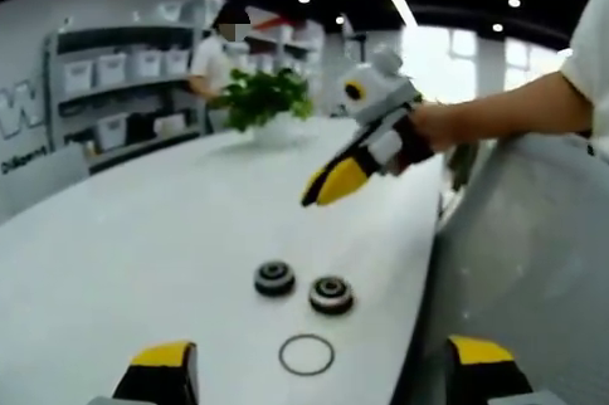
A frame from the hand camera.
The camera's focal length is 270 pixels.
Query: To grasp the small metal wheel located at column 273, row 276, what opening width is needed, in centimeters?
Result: 4.1 cm
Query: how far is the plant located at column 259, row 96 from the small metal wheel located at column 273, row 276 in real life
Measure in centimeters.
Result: 73.9 cm
